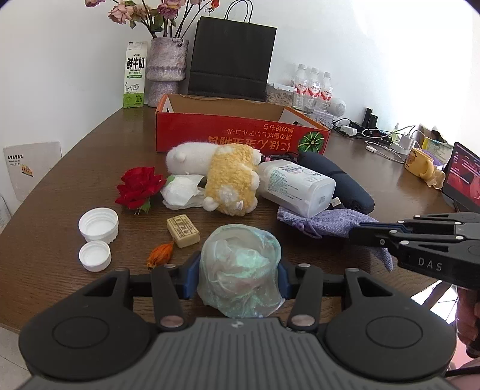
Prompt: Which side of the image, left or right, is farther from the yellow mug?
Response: left

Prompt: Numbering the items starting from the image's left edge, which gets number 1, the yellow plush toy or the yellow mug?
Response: the yellow plush toy

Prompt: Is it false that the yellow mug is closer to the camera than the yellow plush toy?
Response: yes

